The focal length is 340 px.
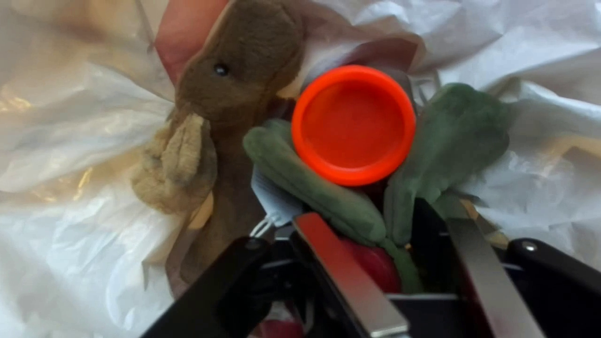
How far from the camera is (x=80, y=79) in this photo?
0.164 meters

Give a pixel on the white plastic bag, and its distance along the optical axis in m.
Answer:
[70,243], 0.178 m

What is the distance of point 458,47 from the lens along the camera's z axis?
0.462ft

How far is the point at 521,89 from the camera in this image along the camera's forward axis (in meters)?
0.131

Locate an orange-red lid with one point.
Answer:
(352, 125)

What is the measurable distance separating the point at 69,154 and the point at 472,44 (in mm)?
193

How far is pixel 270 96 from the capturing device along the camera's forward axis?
153mm

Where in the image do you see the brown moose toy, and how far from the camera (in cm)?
(239, 70), 14.9 cm

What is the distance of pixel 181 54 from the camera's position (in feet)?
0.545

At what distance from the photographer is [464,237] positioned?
118 millimetres

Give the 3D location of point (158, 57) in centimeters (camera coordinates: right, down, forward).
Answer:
(-7.1, -5.5, 16.9)

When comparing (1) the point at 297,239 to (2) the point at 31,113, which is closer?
(1) the point at 297,239

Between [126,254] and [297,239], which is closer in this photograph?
[297,239]

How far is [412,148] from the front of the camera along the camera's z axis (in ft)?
0.446

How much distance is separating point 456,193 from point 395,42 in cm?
6.8

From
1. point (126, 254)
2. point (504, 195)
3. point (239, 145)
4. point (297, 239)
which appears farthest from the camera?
point (126, 254)

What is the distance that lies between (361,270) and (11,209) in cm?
18.3

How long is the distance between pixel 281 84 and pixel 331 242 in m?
0.076

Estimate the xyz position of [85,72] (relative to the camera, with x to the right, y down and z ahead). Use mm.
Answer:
(-103, -47, 164)

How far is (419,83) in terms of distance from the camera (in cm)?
15.0
